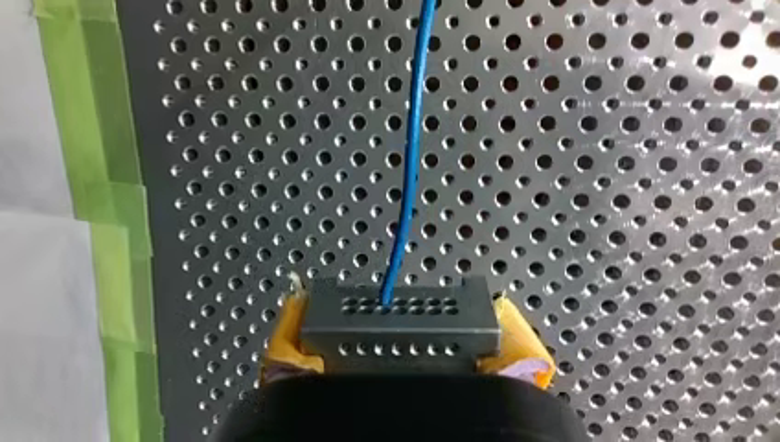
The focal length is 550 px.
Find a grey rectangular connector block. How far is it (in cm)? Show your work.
Pixel: (424, 336)
Edge pixels: (302, 326), (497, 324)
Apparent size = sqrt((497 - 302)^2 + (326 - 324)^2) = 195 px
Real size: about 4.0 cm
Depth = focal length * real size / apparent size = 550 * 4.0 / 195 = 11.3 cm
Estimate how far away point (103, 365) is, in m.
0.38
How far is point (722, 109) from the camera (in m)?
0.27
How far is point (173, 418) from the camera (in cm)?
38.3
